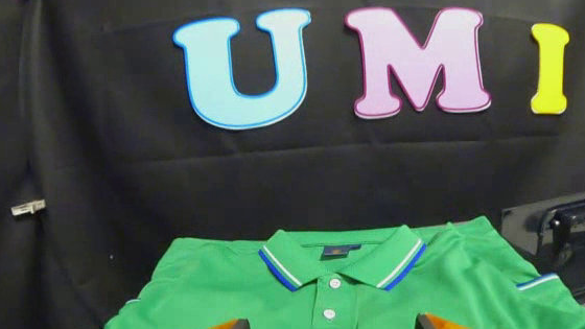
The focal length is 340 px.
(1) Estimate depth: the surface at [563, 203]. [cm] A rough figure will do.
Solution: Estimated at 38 centimetres.
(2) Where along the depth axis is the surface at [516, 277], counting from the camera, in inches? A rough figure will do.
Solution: 9 inches or so.
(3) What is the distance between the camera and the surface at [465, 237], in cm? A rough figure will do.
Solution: 31 centimetres, roughly.
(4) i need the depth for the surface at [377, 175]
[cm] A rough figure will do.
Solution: It's about 85 centimetres away.
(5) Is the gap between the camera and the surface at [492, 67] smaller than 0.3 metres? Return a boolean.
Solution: false
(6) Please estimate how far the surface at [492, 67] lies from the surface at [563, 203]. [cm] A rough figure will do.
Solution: Best guess: 55 centimetres.
